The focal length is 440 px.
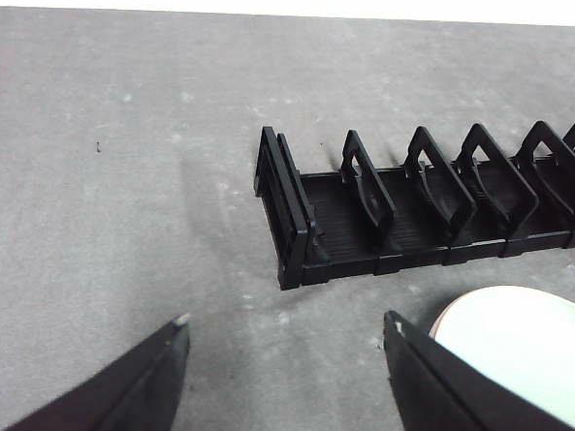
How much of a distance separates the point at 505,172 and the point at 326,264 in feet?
0.619

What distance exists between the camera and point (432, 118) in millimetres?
558

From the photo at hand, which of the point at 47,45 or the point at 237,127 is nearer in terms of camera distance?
the point at 237,127

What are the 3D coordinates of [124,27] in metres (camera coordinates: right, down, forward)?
(-0.214, -0.247, 0.585)

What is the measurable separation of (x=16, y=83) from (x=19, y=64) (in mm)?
37

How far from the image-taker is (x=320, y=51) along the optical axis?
0.622 m

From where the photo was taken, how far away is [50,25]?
1.848 ft

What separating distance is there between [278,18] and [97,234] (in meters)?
0.450

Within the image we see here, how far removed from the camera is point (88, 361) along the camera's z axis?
0.307m

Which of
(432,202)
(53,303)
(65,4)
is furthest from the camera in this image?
(65,4)

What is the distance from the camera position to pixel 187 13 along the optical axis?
0.634m

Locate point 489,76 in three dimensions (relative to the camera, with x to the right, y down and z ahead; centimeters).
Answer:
(29.2, -20.1, 64.4)

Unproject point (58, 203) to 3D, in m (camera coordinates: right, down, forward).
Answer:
(-0.201, -0.010, 0.389)

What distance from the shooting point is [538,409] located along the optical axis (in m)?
0.075

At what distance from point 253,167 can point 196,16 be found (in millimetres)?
305

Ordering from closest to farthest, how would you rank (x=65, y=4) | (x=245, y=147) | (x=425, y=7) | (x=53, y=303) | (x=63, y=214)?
1. (x=53, y=303)
2. (x=63, y=214)
3. (x=245, y=147)
4. (x=65, y=4)
5. (x=425, y=7)

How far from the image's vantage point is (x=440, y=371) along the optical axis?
8.7 cm

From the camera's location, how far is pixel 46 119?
0.453 m

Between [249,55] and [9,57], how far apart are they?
0.282 meters

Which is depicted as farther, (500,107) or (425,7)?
(425,7)

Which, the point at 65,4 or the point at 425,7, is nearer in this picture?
the point at 65,4

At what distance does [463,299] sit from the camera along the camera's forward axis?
350mm

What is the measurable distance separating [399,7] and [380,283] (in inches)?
20.25
